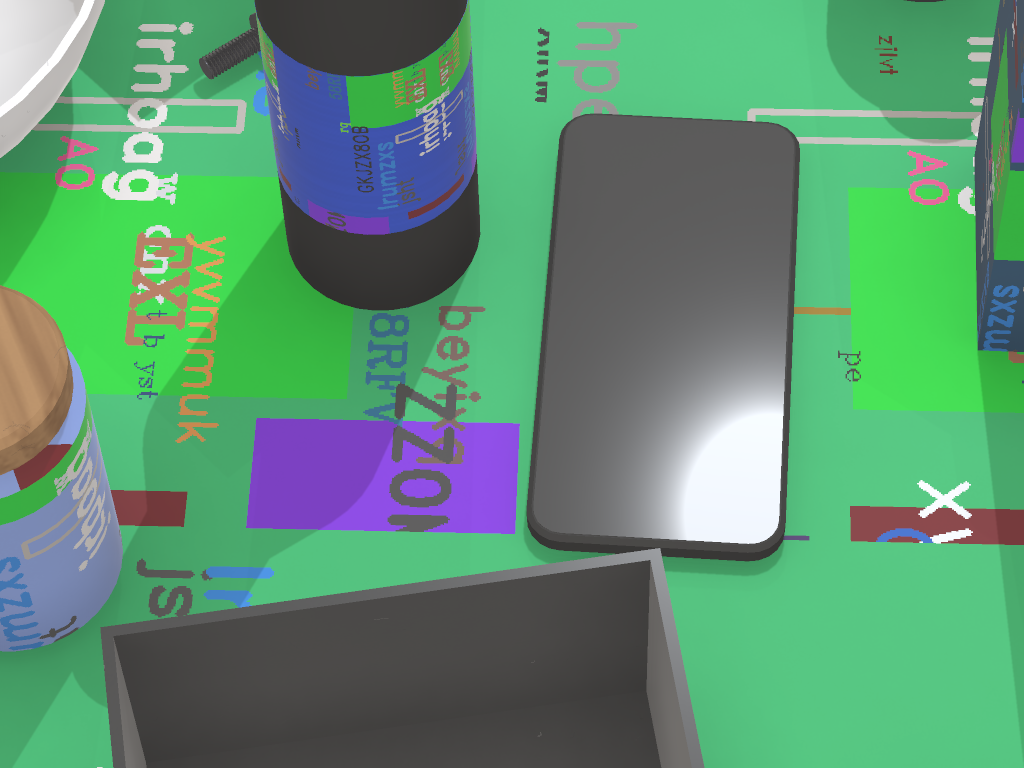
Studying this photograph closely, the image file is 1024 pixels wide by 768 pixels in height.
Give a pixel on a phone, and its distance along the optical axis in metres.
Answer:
(667, 339), 0.978 metres

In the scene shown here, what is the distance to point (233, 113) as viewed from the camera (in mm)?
1037

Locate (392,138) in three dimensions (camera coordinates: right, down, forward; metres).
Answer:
(-0.034, -0.069, 0.924)

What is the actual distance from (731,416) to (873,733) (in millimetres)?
107

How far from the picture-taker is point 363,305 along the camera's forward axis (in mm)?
994

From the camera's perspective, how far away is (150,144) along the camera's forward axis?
1.03m

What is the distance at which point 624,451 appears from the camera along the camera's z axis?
95.7cm

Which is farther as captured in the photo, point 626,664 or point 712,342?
point 712,342

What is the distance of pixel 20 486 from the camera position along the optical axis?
86.1 centimetres

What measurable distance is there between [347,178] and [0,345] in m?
0.13

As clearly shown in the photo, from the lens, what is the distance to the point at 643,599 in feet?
2.87

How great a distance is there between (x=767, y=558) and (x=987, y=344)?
0.323 ft

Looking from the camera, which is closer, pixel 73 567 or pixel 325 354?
pixel 73 567

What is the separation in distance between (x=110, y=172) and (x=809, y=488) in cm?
24.4

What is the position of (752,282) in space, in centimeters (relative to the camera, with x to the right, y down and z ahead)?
(7.3, -3.1, 98.8)

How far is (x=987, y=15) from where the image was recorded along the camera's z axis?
3.453ft

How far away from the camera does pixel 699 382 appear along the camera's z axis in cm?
96.9

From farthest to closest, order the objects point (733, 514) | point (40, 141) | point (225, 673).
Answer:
point (40, 141)
point (733, 514)
point (225, 673)
